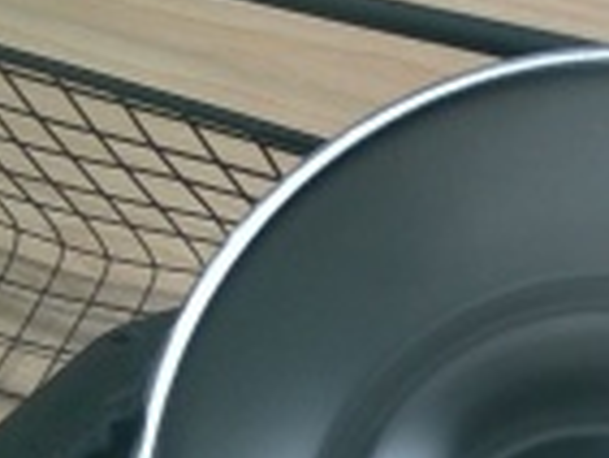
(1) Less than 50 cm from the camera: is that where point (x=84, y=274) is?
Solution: Yes.
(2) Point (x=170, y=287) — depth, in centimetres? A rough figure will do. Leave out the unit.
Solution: 24
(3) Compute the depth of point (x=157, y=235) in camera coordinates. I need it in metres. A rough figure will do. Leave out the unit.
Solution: 0.25
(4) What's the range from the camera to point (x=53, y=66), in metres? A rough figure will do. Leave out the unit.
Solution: 0.17
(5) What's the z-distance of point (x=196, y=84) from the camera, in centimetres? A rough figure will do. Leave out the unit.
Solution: 28
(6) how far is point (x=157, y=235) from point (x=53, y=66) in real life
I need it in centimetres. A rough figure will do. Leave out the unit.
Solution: 8
